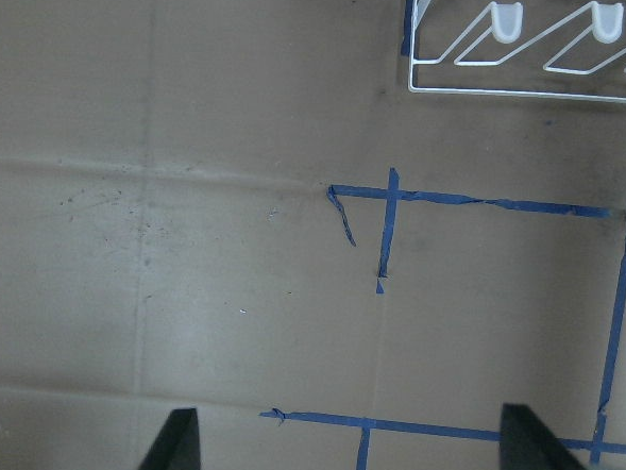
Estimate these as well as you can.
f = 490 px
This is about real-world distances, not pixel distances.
(1) Give an estimate of the distance between the point at x=614, y=230 and the point at x=40, y=152.
Solution: 58.4 centimeters or so.
(2) does the camera sit more than 110 centimeters from the point at x=399, y=317
True or false?
Solution: false
(3) Distance of the point at x=135, y=323 from camera < 100 centimeters? True or false?
Solution: true
(4) The point at x=604, y=404 is how far from the camera?
Solution: It's 50.6 centimeters away.
